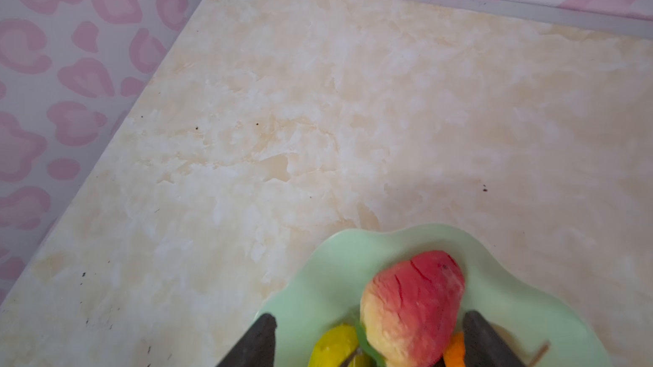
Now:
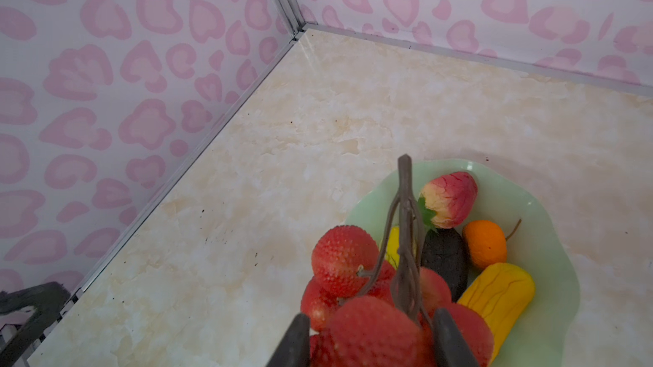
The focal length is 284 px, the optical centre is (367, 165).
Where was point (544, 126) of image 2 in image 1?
[581, 124]
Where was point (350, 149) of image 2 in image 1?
[276, 172]
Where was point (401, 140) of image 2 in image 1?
[351, 155]
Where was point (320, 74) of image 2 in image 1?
[236, 47]
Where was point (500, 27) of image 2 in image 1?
out of view
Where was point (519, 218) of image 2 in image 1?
[546, 340]
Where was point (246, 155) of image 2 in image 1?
[138, 184]
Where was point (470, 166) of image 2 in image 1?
[450, 235]
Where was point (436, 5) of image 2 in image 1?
out of view
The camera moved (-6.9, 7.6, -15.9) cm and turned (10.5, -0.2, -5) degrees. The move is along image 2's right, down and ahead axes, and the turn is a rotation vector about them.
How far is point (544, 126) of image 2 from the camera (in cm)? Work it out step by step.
In image 1: (581, 124)
Lens distortion: small
With the camera's turn undone = (581, 124) rotated by (-10.5, 0.2, 5) degrees = (582, 195)
Shift in y = 195 - 126 = 69 px
Pixels from centre = 195 - 165 = 30 px
Depth = (focal length * move down - pixels from centre * move ahead) / shift = (284 * 7.6 - 30 * (-15.9)) / 69 = (2158.4 - (-477)) / 69 = 2635.4 / 69 = 38.2 cm
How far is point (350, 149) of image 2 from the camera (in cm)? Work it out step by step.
In image 1: (276, 172)
Lens distortion: small
With the camera's turn undone = (276, 172) rotated by (-10.5, 0.2, 5) degrees = (273, 217)
Shift in x = 273 - 350 = -77 px
Pixels from centre = 273 - 367 = -94 px
Depth = (focal length * move right - pixels from centre * move ahead) / shift = (284 * (-6.9) - (-94) * (-15.9)) / (-77) = (-1959.6 - 1494.6) / (-77) = -3454.2 / (-77) = 44.9 cm
